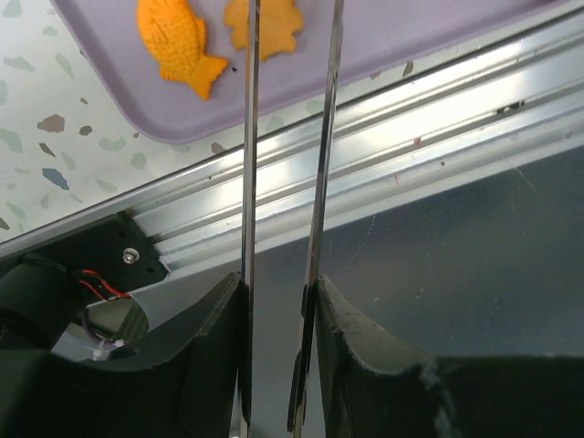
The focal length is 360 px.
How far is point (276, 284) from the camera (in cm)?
32.3
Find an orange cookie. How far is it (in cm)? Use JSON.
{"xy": [280, 20], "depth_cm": 19.9}
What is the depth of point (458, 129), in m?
0.25
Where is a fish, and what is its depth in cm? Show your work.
Pixel: (173, 34)
Opposite edges: (156, 60), (205, 31)
Size in pixels = sqrt((205 - 156)**2 + (60 - 31)**2) = 57 px
Actual size ~ 3.3 cm
Distance from the camera = focal length * actual size / size in pixels = 360 * 3.3 / 57 = 20.8 cm
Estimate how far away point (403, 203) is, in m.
0.28
